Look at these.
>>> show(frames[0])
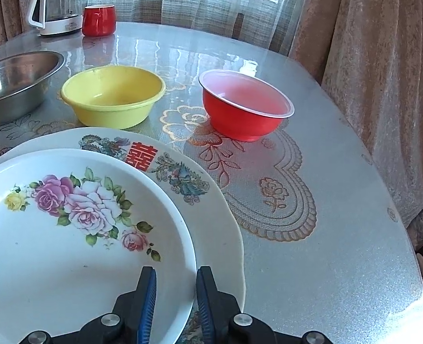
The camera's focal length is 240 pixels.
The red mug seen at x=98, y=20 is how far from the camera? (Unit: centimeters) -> 47.4 centimetres
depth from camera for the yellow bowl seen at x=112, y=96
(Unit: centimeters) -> 28.3 centimetres
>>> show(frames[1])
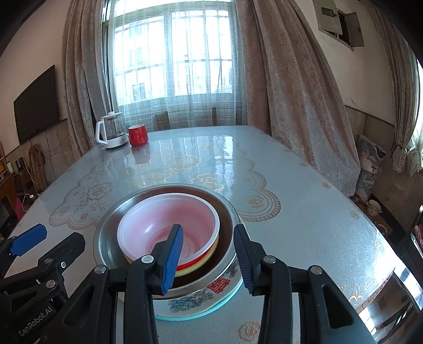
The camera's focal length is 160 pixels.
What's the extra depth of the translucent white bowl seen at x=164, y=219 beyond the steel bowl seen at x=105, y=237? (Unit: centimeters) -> 5.6 centimetres
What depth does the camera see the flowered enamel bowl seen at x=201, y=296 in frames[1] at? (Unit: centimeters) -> 13.7 centimetres
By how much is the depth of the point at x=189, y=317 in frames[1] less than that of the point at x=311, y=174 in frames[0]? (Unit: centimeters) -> 16.3 centimetres
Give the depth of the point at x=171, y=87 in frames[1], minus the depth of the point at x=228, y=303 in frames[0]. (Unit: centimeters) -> 93.0 centimetres
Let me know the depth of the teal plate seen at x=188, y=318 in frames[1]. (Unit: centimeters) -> 12.0 centimetres
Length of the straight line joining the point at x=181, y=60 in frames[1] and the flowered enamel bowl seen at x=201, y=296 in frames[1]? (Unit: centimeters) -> 129.0 centimetres
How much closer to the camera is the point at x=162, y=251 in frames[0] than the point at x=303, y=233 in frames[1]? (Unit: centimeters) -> 10.3 centimetres
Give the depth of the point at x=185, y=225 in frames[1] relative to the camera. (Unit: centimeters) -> 21.9 centimetres
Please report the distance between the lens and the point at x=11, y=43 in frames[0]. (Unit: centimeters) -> 46.3 centimetres
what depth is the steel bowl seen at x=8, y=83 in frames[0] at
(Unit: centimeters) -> 25.4 centimetres
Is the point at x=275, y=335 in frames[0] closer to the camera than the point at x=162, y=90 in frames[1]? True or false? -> True
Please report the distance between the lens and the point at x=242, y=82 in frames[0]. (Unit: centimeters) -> 31.2 centimetres
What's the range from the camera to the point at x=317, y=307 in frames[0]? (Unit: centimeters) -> 16.1 centimetres
